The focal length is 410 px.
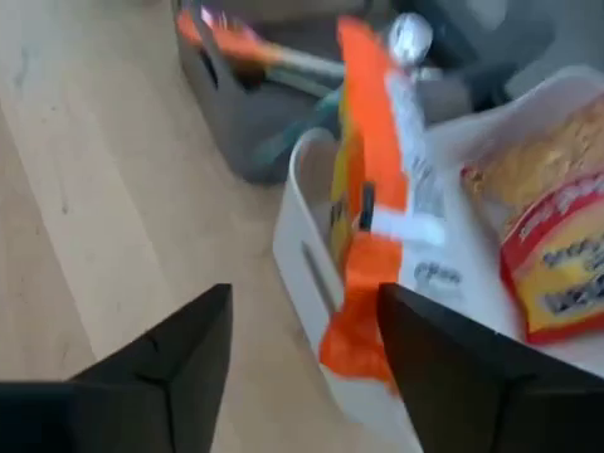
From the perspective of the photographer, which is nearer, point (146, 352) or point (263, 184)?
point (146, 352)

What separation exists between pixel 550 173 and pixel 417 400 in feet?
0.605

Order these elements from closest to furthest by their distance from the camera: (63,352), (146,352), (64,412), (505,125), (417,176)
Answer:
(64,412) < (146,352) < (417,176) < (63,352) < (505,125)

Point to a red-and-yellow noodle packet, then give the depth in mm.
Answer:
[578,239], 216 mm

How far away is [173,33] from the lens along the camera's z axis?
275 millimetres

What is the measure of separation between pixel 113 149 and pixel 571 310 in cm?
26.8

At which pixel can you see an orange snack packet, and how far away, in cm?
(365, 189), 12.0 cm

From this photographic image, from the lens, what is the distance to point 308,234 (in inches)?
6.45

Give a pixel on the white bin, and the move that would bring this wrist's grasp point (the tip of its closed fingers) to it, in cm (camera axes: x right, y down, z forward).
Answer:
[300,263], offset (-0.2, -0.1, 8.4)

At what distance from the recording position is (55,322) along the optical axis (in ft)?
0.623

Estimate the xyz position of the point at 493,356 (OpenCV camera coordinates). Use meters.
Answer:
(0.031, 0.021, 0.068)

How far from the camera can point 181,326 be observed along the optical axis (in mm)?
76

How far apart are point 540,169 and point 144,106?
0.759ft

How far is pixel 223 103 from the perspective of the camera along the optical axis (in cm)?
21.6

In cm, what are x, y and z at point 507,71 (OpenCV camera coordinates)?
(12.8, -9.7, 26.6)

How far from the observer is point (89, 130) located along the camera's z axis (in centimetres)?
23.2

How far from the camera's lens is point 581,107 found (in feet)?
0.716

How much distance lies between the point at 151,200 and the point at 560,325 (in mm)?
235

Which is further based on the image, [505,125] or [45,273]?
[505,125]

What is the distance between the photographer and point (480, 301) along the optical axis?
0.253m
